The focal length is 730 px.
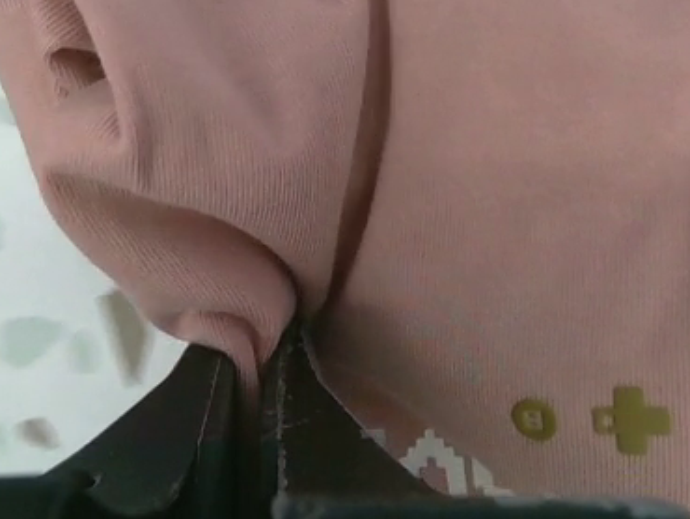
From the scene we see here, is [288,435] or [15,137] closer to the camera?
[288,435]

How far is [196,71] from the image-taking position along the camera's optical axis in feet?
0.399

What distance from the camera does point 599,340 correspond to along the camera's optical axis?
0.446 feet

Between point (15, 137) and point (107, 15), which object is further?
point (15, 137)

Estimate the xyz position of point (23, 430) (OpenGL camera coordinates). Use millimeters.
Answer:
(-89, -47, -198)

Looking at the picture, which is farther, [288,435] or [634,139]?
[634,139]

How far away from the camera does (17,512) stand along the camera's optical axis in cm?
3.3

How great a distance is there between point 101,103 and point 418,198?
6.1 centimetres

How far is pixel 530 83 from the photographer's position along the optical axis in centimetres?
13.0

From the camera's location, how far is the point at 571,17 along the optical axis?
0.414ft

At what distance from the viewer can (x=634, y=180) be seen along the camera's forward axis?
0.128 m

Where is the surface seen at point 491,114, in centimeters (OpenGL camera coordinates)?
(2.6, 2.6, -13.3)

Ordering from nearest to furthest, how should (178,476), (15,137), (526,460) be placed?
1. (178,476)
2. (526,460)
3. (15,137)

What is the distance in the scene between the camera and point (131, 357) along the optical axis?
182mm

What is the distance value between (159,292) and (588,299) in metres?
0.076

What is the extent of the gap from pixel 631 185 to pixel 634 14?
0.096 ft

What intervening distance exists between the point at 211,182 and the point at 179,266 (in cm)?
1.5

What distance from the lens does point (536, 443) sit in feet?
0.469

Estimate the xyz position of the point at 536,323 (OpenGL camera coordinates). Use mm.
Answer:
(35, -12, -138)

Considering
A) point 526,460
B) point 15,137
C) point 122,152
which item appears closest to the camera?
point 122,152

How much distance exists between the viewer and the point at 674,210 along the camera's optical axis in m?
0.128

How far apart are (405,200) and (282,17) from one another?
4.1 cm
